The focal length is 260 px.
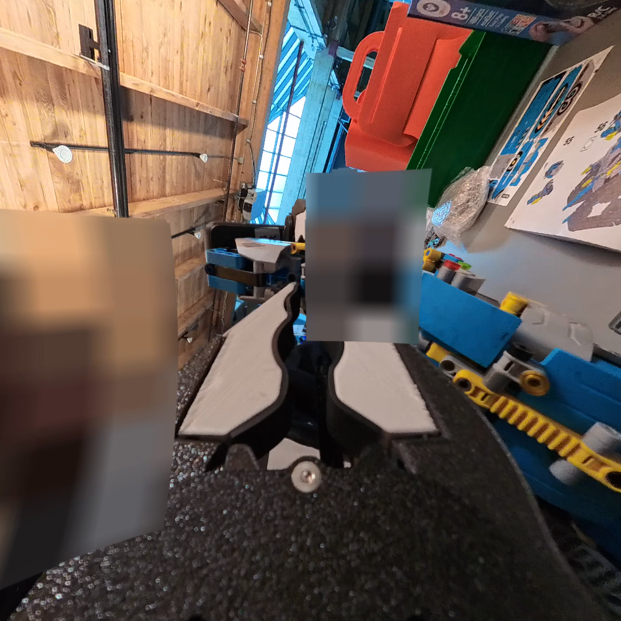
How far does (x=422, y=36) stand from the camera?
57.9cm

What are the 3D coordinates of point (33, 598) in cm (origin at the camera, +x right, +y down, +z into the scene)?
(-4.3, 4.5, 4.1)

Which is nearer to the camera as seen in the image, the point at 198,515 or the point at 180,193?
the point at 198,515

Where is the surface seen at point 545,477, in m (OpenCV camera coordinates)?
(0.093, 0.066, 0.102)

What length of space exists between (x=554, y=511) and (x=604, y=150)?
285 millimetres

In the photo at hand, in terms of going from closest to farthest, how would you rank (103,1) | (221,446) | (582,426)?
(221,446), (582,426), (103,1)

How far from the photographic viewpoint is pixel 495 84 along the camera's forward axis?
42.2 centimetres

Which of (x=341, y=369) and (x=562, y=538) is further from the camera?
(x=562, y=538)

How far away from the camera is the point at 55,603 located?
1.56 inches

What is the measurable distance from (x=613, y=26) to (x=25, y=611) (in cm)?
57.9

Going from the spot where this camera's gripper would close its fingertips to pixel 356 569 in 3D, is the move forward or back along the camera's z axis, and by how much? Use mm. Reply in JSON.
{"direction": "back", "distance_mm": 112}

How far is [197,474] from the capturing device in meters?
0.06

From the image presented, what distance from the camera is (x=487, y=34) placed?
0.39 meters

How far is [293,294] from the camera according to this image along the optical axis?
12.0 centimetres

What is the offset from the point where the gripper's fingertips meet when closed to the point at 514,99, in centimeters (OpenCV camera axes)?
(33.8, -33.4, 27.8)

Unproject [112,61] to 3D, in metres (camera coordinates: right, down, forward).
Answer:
(-1.525, -1.919, 2.009)

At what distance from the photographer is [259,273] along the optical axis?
17.0cm

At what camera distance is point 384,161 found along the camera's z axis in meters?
0.73

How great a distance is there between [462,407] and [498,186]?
46.9 centimetres

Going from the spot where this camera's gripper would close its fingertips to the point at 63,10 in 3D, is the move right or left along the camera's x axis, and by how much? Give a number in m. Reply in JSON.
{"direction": "left", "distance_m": 1.815}

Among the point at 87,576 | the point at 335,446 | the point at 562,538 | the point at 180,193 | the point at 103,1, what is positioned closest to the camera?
the point at 87,576

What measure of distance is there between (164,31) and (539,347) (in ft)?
14.13

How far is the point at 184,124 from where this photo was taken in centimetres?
354.3

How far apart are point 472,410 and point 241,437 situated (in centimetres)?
6.0

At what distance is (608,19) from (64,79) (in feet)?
10.81

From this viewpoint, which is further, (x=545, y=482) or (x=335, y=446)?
(x=335, y=446)

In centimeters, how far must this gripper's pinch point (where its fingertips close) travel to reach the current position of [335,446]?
25.4
